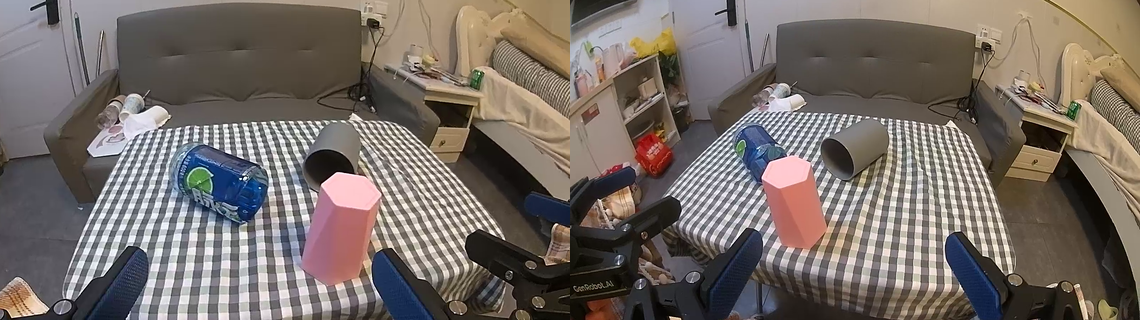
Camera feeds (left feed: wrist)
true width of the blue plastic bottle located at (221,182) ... 0.067 m.
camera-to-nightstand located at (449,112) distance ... 1.315 m.
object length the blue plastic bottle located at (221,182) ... 0.124 m.
